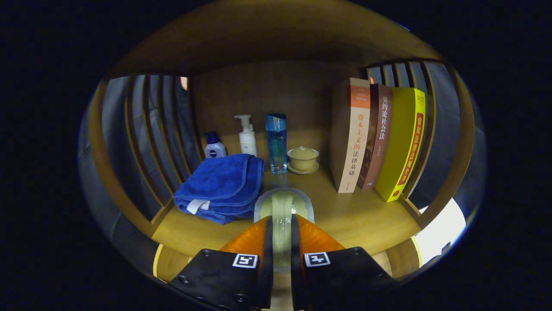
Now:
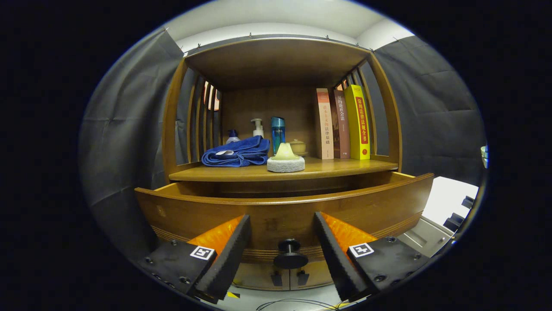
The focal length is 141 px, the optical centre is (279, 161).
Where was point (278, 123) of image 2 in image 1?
[277, 125]
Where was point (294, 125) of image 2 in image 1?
[301, 121]
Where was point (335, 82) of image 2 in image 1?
[369, 62]
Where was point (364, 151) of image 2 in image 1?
[395, 193]
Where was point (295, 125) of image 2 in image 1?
[302, 121]
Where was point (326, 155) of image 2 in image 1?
[345, 188]
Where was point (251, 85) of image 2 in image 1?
[232, 61]
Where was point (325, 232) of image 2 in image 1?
on the gripper
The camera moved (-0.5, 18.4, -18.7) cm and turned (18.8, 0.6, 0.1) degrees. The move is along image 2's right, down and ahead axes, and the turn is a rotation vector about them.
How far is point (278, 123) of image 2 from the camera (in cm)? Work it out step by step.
Same point in image 1: (277, 125)
Lens distortion: too large to triangulate
Depth: about 53.3 cm
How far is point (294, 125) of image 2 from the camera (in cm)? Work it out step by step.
Same point in image 1: (301, 121)
Lens distortion: too large to triangulate
Depth: about 60.5 cm
